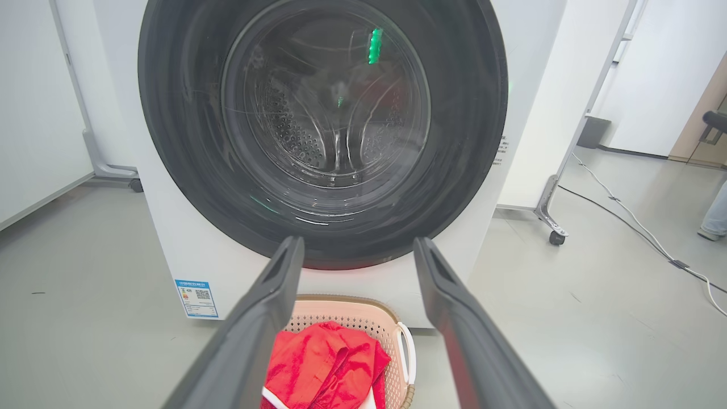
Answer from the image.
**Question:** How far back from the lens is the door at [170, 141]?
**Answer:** About 365 mm

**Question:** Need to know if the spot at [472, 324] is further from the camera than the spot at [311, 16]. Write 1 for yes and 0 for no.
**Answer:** 0

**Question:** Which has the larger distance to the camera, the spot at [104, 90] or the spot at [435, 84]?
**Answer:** The spot at [104, 90]

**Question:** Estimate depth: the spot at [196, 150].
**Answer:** About 385 mm

